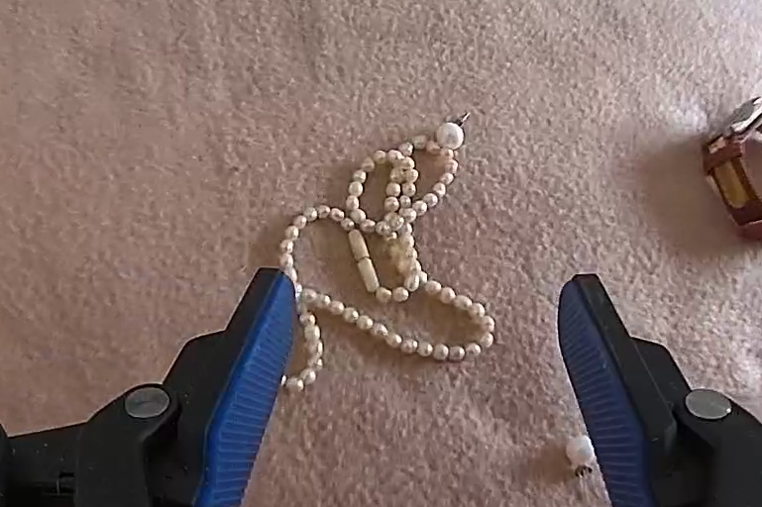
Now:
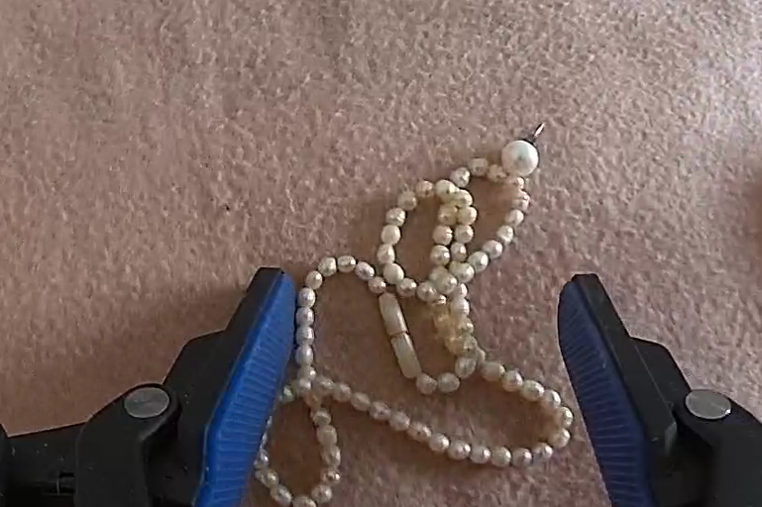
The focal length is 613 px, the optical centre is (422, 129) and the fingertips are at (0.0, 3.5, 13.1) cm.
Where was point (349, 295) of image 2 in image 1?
[327, 231]
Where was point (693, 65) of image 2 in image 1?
[592, 71]
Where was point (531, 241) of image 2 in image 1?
[459, 195]
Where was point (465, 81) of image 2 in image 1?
[409, 82]
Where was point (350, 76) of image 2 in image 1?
[323, 79]
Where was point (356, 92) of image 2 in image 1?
[328, 90]
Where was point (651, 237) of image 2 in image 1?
[554, 196]
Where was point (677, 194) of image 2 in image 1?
[575, 165]
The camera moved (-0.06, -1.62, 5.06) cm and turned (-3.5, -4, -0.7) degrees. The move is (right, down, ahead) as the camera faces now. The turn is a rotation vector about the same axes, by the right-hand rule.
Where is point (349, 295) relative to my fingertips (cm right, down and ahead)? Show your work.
In image 1: (327, 231)
Lens distortion: small
Corrected for the turn = (327, 231) rotated by (3.5, 4, 0.7) degrees = (370, 191)
Parallax in y = 191 - 295 = -104 px
Pixels from centre = 191 - 129 = 62 px
Depth = (focal length * move down - pixels from centre * move ahead) / parallax = (613 * (-1.62) - 62 * 5.06) / (-104) = (-993.06 - 313.72) / (-104) = -1306.78 / (-104) = 12.6 cm
Right of the camera = (x - centre x) * depth / focal length = (349 - 422) * 12.6 / 613 = -1.5 cm
Down from the camera = (y - centre y) * depth / focal length = (295 - 129) * 12.6 / 613 = 3.4 cm
From the fingertips = (right, down, depth) - fingertips = (-1.5, 3.4, 12.6) - (0.0, 3.5, 13.1) = (-1.5, -0.1, -0.5) cm
Between the fingers? yes
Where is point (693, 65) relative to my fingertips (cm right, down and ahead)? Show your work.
In image 1: (592, 71)
Lens distortion: too large to triangulate
Estimated depth ≈ 17.4 cm
Right of the camera ≈ 8.3 cm
Down from the camera ≈ -1.9 cm
From the fingertips = (right, down, depth) - fingertips = (8.3, -1.9, 17.4) - (0.0, 3.5, 13.1) = (8.3, -5.4, 4.3) cm
Between the fingers? no
